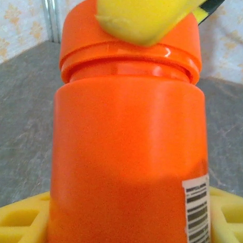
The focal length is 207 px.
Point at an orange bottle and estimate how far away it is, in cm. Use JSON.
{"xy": [128, 165], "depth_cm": 4.8}
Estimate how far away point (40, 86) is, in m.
0.476
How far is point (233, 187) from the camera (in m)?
0.319
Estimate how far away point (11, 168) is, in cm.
30.8
